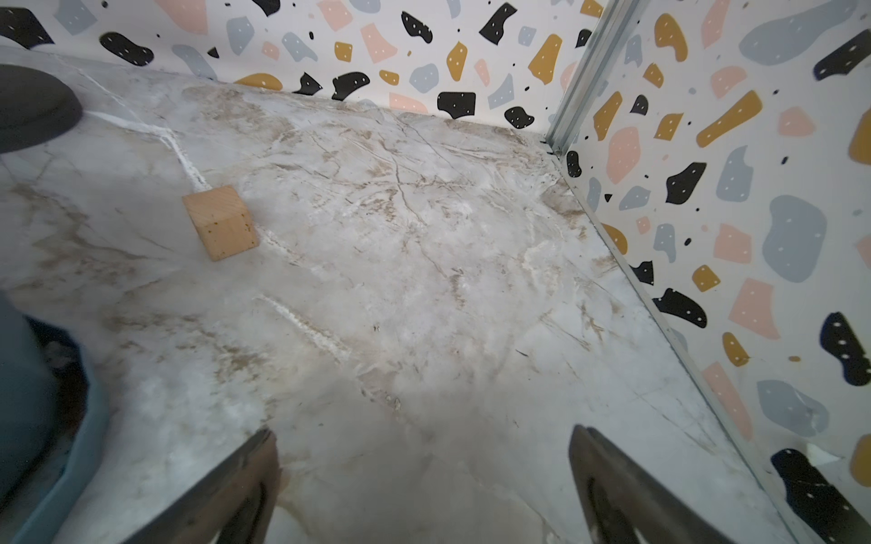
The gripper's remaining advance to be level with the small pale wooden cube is 4.7in.
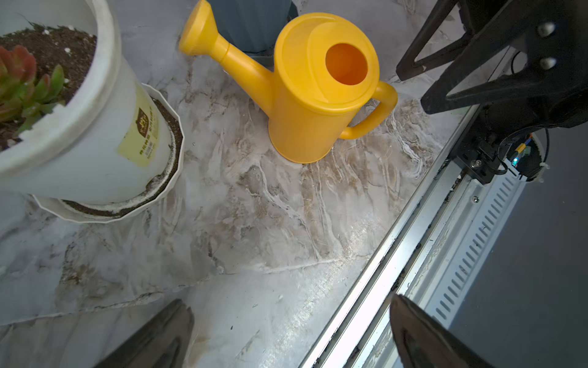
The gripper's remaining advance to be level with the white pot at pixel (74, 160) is 2.8in.
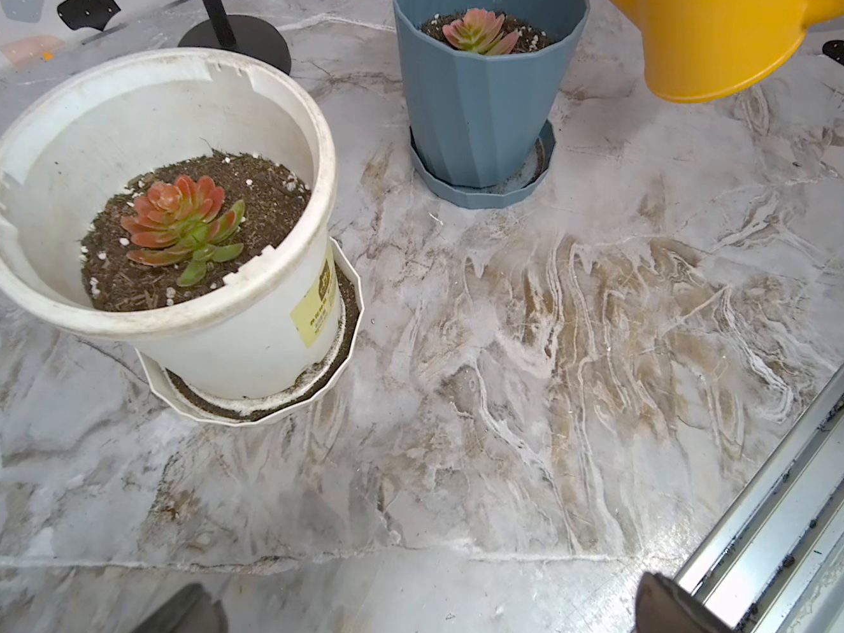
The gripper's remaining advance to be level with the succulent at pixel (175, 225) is 6.9in.
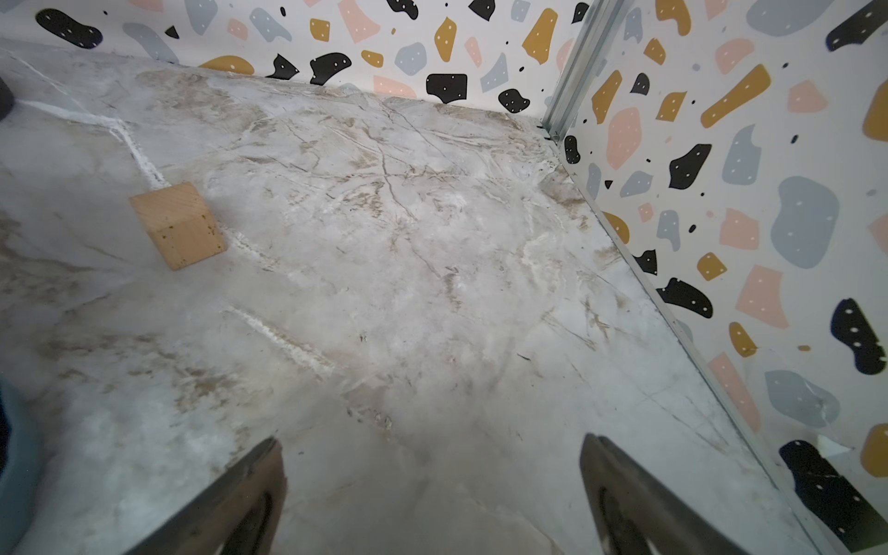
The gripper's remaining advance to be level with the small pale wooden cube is 3.8in.
